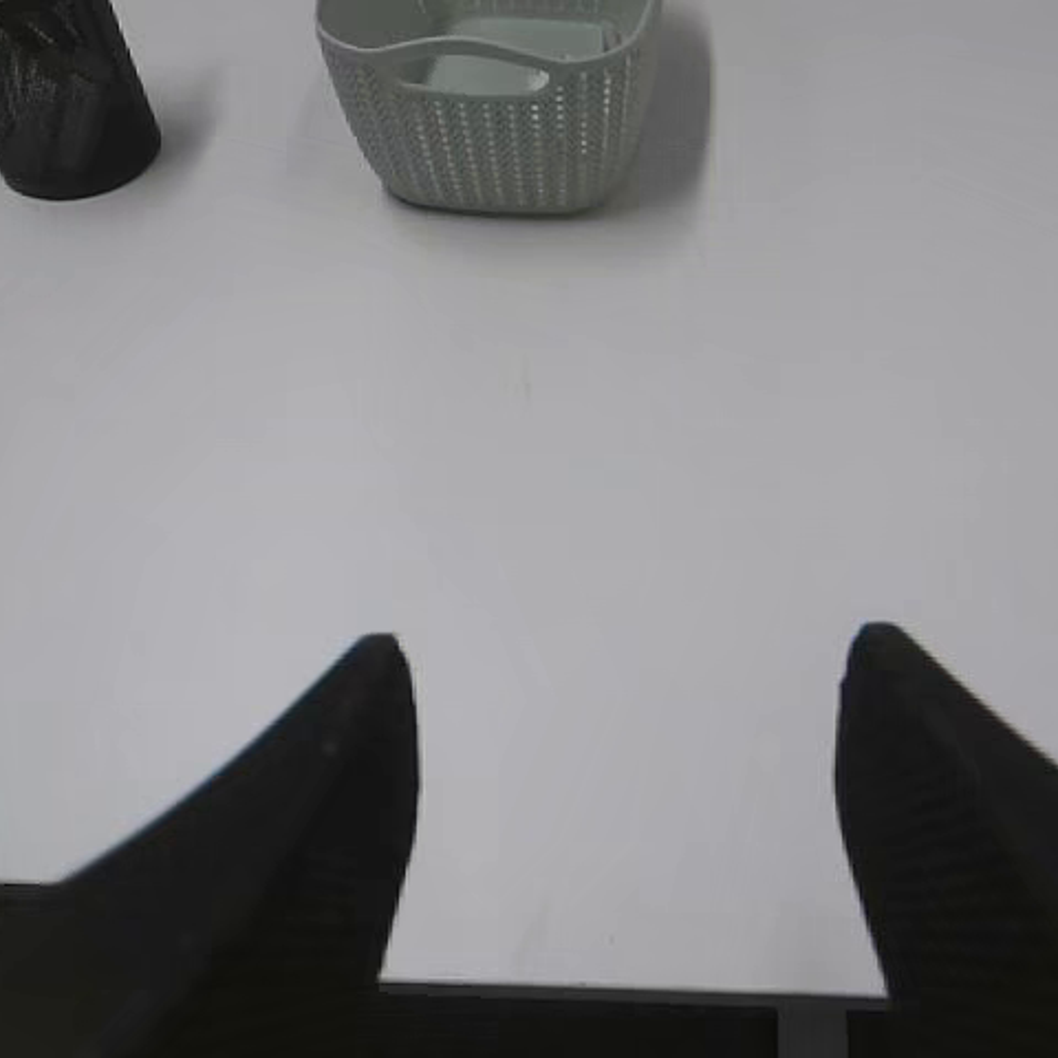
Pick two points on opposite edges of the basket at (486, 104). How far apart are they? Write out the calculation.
Physical size ~ 13.5 cm
Opposite edges: (342, 106), (646, 106)
Size in the image = 646 - 342 = 304 px
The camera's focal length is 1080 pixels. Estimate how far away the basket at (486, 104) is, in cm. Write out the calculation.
Depth = focal length * physical size / size in the image = 1080 * 13.5 / 304 = 48.0 cm
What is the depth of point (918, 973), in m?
0.10
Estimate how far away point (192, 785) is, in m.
0.34
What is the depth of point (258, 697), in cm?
36.1
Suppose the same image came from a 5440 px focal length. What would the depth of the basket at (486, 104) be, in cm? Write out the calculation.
Depth = focal length * physical size / size in the image = 5440 * 13.5 / 304 = 241.6 cm
